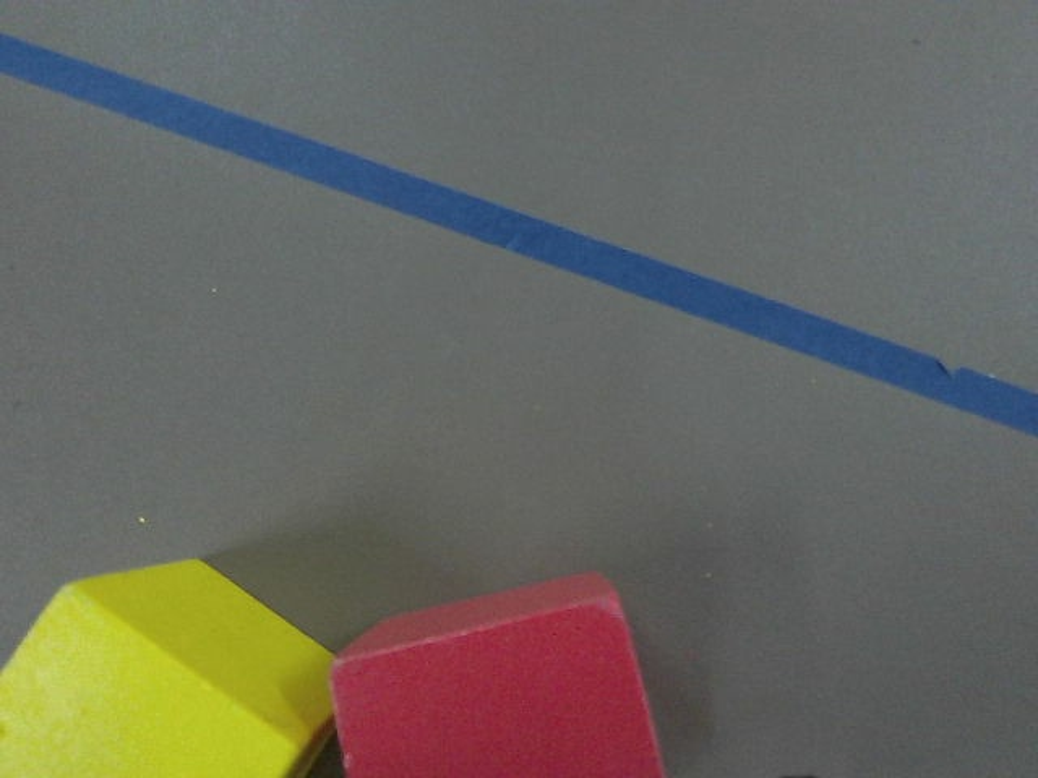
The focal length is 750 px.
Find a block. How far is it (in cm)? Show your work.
Location: (510, 684)
Endpoints: (339, 738), (638, 671)
Apparent size = √((638 − 339)² + (738 − 671)²) = 306 px
Real size ≈ 4.9 cm
Depth = focal length × real size / apparent size = 750 × 4.9 / 306 = 12.0 cm
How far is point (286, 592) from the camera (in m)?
0.174
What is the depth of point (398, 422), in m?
0.179
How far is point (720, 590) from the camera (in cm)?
17.2
